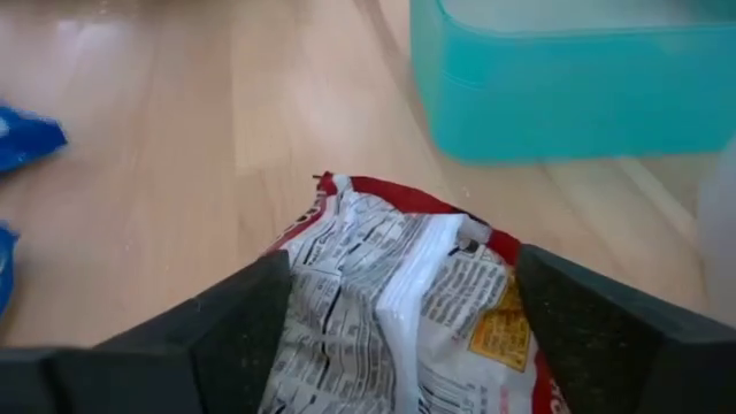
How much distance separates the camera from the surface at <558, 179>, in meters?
around 0.164m

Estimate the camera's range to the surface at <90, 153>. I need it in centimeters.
around 17.2cm

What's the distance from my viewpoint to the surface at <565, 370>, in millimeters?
around 85mm

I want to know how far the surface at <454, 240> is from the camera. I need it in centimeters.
around 10.8cm

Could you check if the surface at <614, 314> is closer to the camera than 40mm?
nope

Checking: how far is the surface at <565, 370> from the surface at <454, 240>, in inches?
around 1.6in

